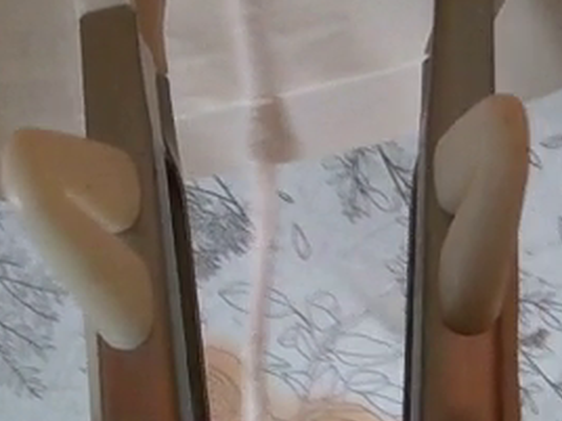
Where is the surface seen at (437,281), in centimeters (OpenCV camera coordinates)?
(1.5, 0.7, 7.8)

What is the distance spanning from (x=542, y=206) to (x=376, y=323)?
0.05 meters

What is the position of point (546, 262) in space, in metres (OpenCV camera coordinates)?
(0.056, 0.011, 0.171)

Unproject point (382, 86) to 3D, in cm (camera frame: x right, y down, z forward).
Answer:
(2.3, -2.7, 18.2)

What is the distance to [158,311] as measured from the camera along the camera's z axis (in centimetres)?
8.0

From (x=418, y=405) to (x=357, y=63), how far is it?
0.385 feet

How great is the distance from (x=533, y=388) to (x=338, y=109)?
0.07 metres

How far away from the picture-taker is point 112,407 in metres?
0.08

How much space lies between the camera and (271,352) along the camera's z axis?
207mm

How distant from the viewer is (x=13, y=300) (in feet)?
0.82

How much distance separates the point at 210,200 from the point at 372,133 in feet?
0.16

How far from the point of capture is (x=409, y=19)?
0.17 m

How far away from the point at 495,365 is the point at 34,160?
0.05m

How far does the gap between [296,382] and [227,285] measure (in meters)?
0.03

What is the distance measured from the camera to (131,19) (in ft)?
0.30

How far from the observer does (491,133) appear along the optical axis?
7.7 cm

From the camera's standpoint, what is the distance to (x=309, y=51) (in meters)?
0.19

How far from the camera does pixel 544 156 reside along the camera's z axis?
0.17 m
